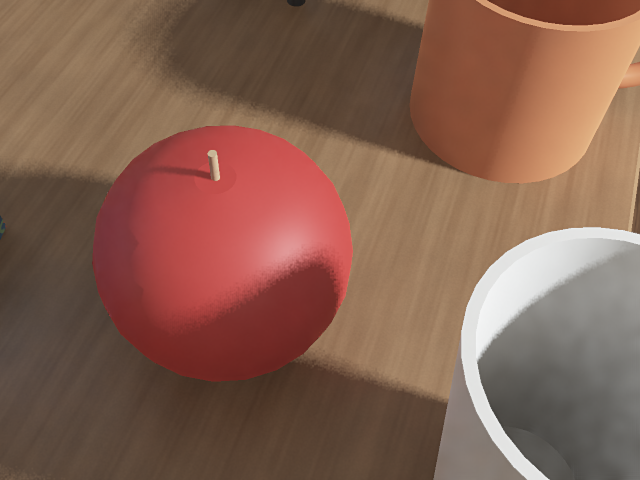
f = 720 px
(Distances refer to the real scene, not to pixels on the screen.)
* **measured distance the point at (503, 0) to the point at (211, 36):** 138 millimeters
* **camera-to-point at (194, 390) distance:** 247 millimeters
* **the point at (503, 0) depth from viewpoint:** 323 millimeters
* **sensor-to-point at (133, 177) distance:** 210 millimeters
